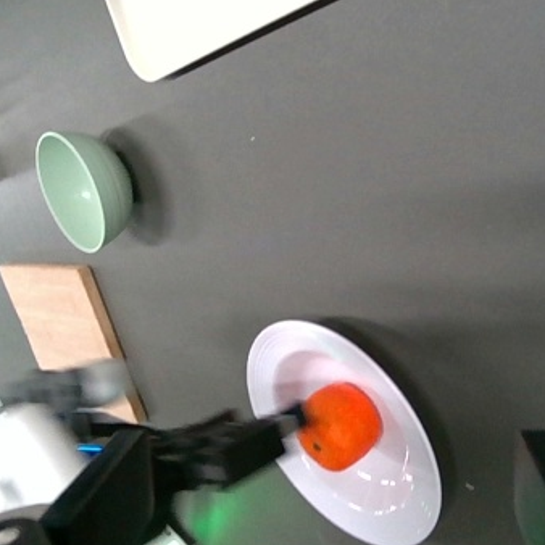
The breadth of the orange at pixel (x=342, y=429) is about seven centimetres.
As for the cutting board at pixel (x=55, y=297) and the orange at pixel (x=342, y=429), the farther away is the cutting board.
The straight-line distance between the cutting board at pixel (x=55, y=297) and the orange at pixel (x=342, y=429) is sixty-one centimetres.
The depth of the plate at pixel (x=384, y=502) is fifty-four centimetres.
